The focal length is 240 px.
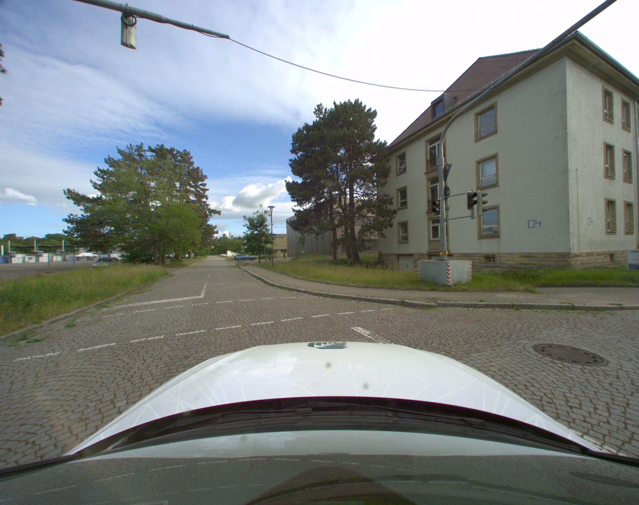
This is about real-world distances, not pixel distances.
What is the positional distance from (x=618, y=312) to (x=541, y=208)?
35.3 ft

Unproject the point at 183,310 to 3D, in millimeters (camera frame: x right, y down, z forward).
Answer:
(-3848, 1611, 6532)

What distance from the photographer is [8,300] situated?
18.1 ft

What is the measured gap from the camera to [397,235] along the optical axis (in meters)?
25.2

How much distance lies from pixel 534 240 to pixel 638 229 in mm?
9795

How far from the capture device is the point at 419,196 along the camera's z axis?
2232 centimetres

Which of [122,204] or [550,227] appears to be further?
[122,204]

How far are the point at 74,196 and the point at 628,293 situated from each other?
51.8 m

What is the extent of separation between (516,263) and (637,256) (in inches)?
191

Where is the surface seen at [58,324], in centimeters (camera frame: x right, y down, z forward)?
(-645, 176, 581)

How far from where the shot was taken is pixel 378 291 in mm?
9004

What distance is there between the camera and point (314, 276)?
1294 cm

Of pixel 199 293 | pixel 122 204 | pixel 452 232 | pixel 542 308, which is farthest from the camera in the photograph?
pixel 122 204

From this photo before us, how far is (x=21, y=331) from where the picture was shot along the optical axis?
4905 millimetres

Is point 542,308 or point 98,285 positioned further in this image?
point 98,285

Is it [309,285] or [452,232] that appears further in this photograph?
[452,232]

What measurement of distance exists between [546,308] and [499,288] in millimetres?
1939

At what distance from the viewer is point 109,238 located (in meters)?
32.6

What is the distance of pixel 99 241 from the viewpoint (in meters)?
33.3

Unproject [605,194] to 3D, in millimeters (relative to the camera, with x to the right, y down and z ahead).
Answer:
(17412, -3462, 14812)

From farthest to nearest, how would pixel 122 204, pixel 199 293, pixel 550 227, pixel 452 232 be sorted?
pixel 122 204 → pixel 452 232 → pixel 550 227 → pixel 199 293

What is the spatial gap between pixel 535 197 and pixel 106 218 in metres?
42.7

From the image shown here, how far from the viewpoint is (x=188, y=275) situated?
19.1m
